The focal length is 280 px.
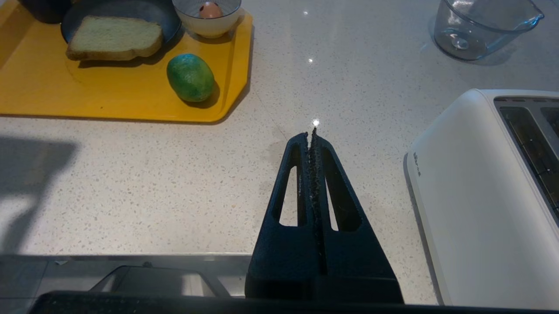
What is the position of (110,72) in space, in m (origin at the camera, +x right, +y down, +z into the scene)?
(-0.273, -0.137, 0.456)

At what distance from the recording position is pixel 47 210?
0.340 m

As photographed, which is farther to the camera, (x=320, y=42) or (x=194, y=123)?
(x=320, y=42)

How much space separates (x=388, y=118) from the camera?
16.96 inches

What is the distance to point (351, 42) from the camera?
1.686ft

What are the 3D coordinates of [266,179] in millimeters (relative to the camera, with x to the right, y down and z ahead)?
(-17, 28, 371)

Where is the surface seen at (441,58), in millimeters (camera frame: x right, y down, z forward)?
(290, -178, 504)

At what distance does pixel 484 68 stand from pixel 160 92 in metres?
0.556

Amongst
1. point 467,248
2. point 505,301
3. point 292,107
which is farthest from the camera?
point 292,107

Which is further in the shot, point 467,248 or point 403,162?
point 403,162

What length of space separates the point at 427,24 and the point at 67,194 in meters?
0.665

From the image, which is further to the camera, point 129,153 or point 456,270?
point 129,153

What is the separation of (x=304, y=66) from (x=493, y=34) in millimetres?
325

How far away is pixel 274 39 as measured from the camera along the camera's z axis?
508 mm

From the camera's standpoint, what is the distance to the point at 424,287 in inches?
12.30

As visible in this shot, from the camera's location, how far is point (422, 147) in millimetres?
340

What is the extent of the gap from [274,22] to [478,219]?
0.460 m

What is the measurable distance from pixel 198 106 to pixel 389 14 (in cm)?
42.2

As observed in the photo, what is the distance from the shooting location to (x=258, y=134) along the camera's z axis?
1.332 feet

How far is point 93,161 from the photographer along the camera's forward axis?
37.5 centimetres

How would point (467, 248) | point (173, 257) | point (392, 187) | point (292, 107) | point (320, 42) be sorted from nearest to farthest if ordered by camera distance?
point (467, 248) → point (173, 257) → point (392, 187) → point (292, 107) → point (320, 42)

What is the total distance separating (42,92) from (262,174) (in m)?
0.364

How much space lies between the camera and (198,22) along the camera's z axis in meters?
0.473
